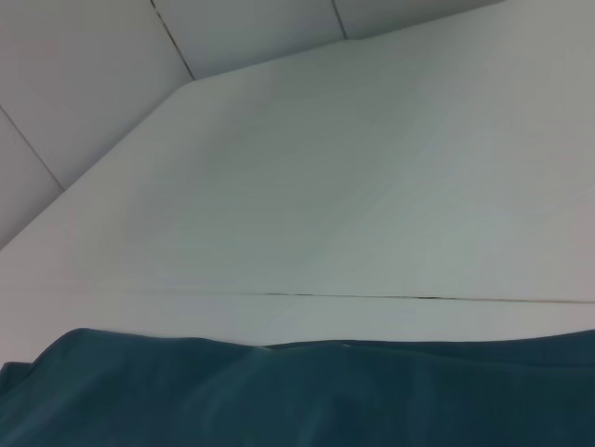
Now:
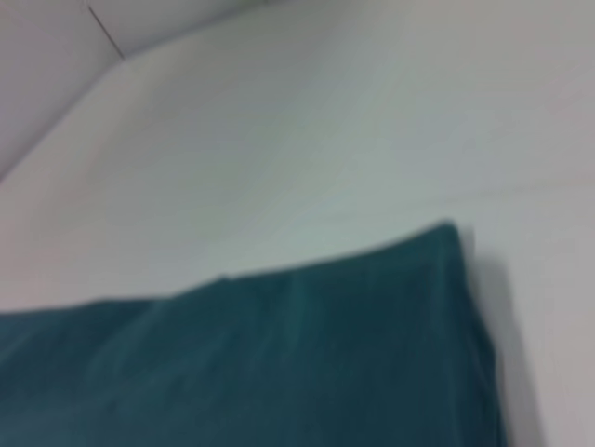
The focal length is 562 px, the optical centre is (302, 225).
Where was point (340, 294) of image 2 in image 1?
[437, 391]
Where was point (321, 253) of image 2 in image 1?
[411, 332]
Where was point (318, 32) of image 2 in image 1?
[401, 64]
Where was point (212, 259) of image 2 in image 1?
[284, 316]
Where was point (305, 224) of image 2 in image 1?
[391, 292]
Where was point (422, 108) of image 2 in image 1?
[528, 170]
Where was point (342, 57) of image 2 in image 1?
[429, 97]
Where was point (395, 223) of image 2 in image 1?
[501, 309]
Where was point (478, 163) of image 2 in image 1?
out of view
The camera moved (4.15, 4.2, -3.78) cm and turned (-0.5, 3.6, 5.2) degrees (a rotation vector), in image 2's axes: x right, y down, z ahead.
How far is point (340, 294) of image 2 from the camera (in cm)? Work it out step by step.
Same point in image 1: (437, 391)
Lens distortion: small
With the camera's turn undone = (437, 391) rotated by (0.5, -3.6, -5.2) degrees = (414, 372)
Shift in y = 372 - 294 = 78 px
Pixels from centre = 372 - 225 = 147 px
Depth = (focal length * move down - pixels from centre * move ahead) / shift = (562 * 4.2 - 147 * (-3.78)) / 78 = (2360.4 - (-555.66)) / 78 = 2916.06 / 78 = 37.4 cm
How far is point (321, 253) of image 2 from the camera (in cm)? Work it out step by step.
Same point in image 1: (411, 332)
Lens distortion: small
With the camera's turn undone = (411, 332) rotated by (0.5, -3.6, -5.2) degrees = (384, 317)
Shift in y = 317 - 253 = 64 px
Pixels from centre = 317 - 225 = 92 px
Depth = (focal length * move down - pixels from centre * move ahead) / shift = (562 * 4.2 - 92 * (-3.78)) / 64 = (2360.4 - (-347.76)) / 64 = 2708.16 / 64 = 42.3 cm
